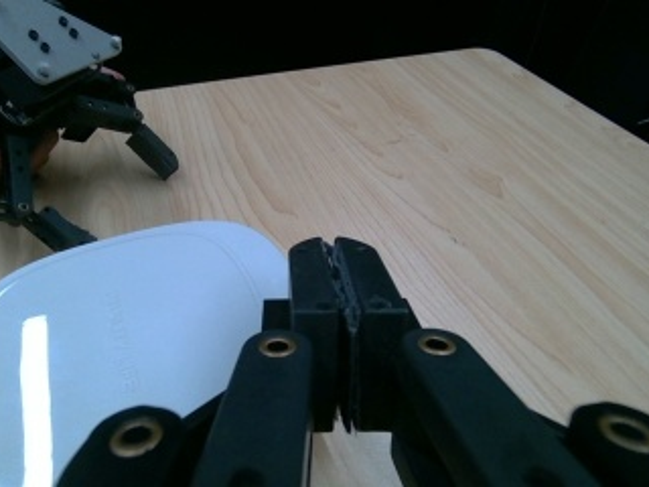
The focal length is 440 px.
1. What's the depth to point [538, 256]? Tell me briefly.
I'd say 0.305 m.
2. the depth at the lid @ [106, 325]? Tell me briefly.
That's 0.117 m.
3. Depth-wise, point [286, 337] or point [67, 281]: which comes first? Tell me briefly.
Should be point [286, 337].
